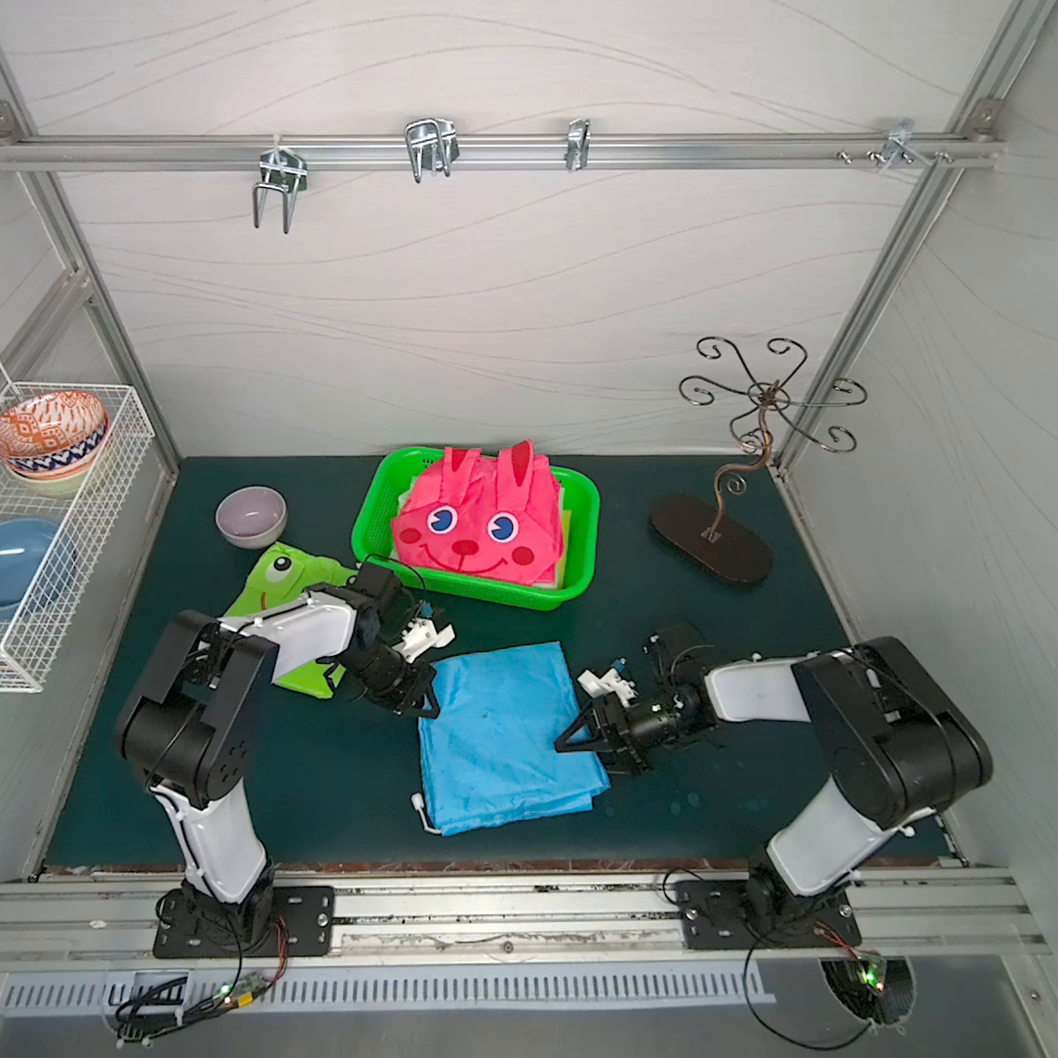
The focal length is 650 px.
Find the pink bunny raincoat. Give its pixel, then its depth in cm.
(498, 517), 103.6 cm
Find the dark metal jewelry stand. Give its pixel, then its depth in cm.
(692, 534), 110.6 cm
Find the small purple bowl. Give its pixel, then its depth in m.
(250, 517), 1.106 m
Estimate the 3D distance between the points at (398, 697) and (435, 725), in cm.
10.6
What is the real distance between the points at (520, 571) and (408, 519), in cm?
20.9
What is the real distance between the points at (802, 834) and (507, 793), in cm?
34.3
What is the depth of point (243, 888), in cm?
63.3
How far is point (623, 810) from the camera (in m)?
0.83
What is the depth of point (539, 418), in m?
1.21
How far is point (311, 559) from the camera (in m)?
1.08
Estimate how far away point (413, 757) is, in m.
0.86
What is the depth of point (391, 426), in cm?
119.9
